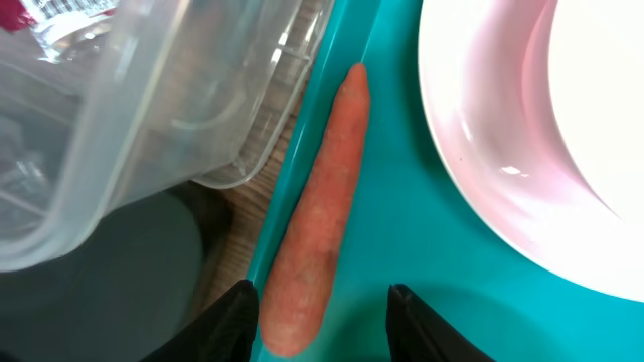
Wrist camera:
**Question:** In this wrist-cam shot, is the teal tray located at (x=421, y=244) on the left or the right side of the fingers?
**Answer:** right

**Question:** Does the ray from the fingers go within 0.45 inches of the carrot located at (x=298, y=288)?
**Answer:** no

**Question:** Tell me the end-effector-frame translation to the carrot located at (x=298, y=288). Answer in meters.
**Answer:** left: 0.009, down: 0.025, forward: 0.029

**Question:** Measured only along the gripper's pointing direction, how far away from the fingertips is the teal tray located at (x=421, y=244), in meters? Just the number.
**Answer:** 0.051

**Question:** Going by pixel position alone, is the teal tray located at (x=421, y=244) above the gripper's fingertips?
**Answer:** yes

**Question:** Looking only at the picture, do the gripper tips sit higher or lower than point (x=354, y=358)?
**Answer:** higher

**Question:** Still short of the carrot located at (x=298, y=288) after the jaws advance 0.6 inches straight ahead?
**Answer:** yes

